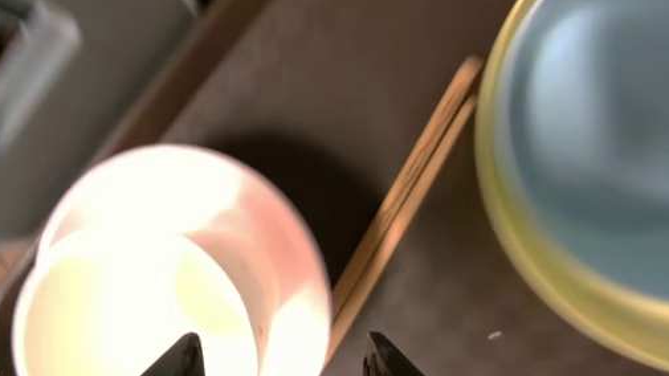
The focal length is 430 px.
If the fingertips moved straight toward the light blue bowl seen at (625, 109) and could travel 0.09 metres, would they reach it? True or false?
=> False
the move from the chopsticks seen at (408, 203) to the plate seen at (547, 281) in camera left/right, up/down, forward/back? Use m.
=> right 0.053 / down 0.032 / back 0.013
